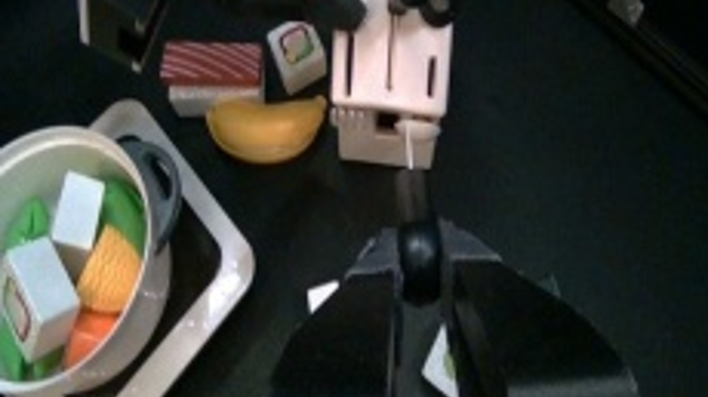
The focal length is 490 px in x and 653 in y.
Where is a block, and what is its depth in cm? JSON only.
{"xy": [300, 56], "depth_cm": 39.1}
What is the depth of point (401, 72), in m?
0.287
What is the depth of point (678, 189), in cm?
39.1
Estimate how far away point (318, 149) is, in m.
0.395
